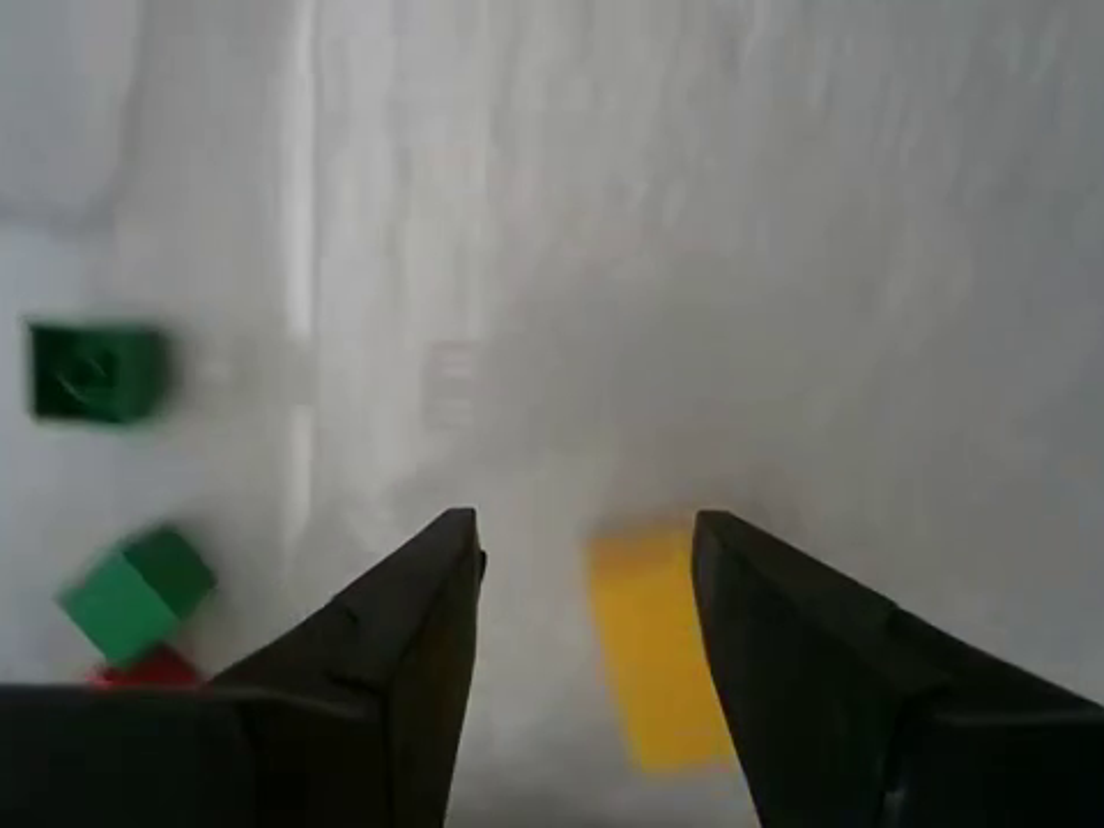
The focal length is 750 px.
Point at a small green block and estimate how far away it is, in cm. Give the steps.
Position in the image: (100, 364)
Edge pixels: (98, 325), (98, 422)
Span in the image = 422 - 325 = 97 px
True span ≈ 3.0 cm
Depth = focal length · true span / span in the image = 750 · 3.0 / 97 = 23.2 cm
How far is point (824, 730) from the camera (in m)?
0.069
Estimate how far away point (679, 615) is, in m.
0.205
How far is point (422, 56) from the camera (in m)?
0.226
